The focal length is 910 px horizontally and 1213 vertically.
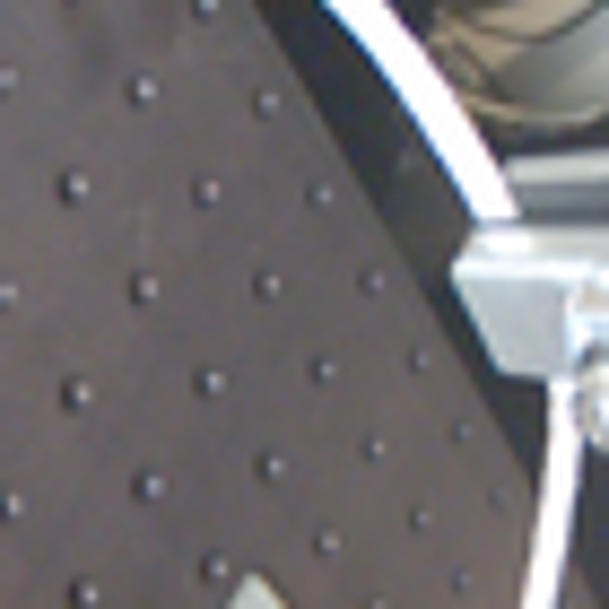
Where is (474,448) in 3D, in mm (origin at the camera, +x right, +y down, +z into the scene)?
(52, 33, 278)

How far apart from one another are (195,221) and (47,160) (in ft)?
0.13

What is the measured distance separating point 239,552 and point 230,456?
0.062 ft

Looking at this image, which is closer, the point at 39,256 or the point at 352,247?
the point at 39,256

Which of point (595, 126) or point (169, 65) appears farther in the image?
point (595, 126)

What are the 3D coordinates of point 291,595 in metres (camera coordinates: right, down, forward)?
(-0.003, 0.058, 0.237)

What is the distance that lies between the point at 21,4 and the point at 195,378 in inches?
3.11

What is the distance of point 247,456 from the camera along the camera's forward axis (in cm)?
22.9

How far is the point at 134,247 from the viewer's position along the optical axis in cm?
21.0

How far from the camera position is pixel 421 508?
266mm

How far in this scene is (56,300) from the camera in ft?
0.65

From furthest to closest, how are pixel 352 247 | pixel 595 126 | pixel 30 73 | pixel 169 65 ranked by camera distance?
pixel 595 126, pixel 352 247, pixel 169 65, pixel 30 73

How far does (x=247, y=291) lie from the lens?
0.748 feet

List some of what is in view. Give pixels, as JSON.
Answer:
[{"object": "cable", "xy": [369, 21]}]

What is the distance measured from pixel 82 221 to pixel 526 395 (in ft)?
2.41

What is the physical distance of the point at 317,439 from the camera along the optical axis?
0.794 feet

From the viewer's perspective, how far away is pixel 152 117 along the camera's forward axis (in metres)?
0.21

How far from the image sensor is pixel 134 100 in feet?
0.69
